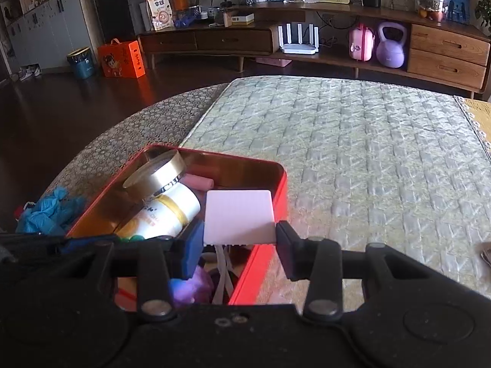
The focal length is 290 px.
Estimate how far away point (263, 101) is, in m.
0.520
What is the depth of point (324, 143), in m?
0.409
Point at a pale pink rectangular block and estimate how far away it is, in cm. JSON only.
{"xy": [239, 216], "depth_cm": 14.6}
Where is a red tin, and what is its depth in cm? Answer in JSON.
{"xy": [279, 189], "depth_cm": 26.1}
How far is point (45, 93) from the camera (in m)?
2.395
